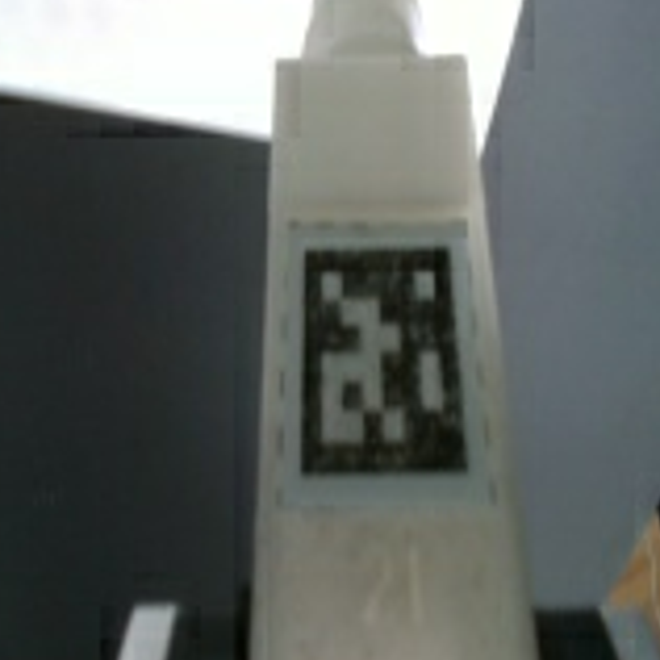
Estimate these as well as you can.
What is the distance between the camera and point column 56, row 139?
21 cm.
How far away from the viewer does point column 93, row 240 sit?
22 cm.
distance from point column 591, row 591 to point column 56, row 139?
29 cm.
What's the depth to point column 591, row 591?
35 cm.
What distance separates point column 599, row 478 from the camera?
31 cm.
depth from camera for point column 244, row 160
21 cm.
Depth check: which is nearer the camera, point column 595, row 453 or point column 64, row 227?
Point column 64, row 227.
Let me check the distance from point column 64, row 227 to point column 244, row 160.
6 cm.
